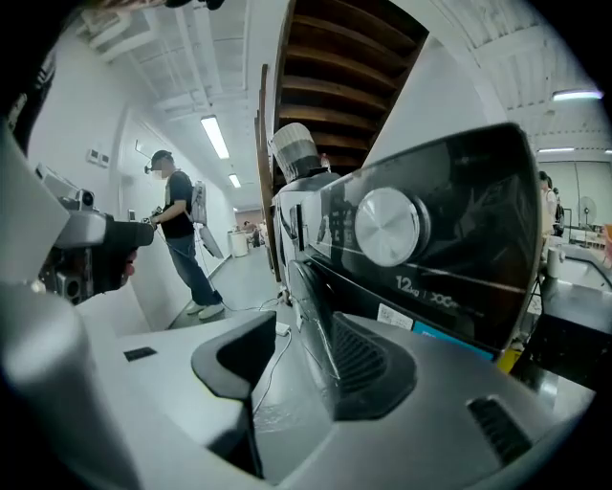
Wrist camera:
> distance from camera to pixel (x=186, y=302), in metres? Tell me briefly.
Looking through the camera, pixel (x=186, y=302) is about 1.43 m away.
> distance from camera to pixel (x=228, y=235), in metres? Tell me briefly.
Looking through the camera, pixel (x=228, y=235) is about 4.08 m away.
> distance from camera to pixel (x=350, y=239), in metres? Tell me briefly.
Looking through the camera, pixel (x=350, y=239) is about 0.17 m away.
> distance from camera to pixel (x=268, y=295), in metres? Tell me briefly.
Looking through the camera, pixel (x=268, y=295) is about 1.63 m away.
